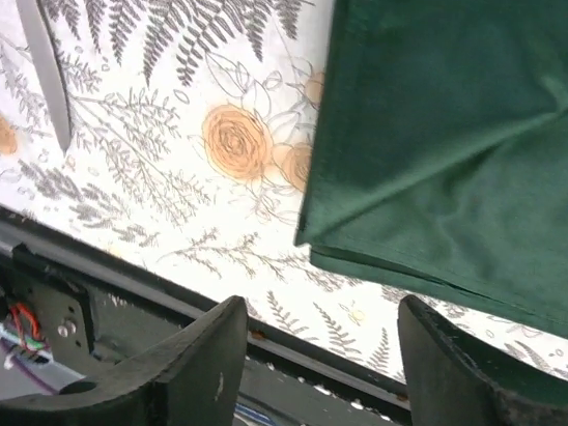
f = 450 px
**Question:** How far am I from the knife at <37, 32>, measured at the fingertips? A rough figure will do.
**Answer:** Around 220 mm.

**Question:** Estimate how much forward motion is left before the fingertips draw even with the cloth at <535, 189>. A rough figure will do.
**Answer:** Around 56 mm.

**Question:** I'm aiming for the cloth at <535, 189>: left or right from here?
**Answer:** Right.

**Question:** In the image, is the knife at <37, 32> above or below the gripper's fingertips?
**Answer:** Above.

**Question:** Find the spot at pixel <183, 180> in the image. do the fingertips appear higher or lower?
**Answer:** Lower.

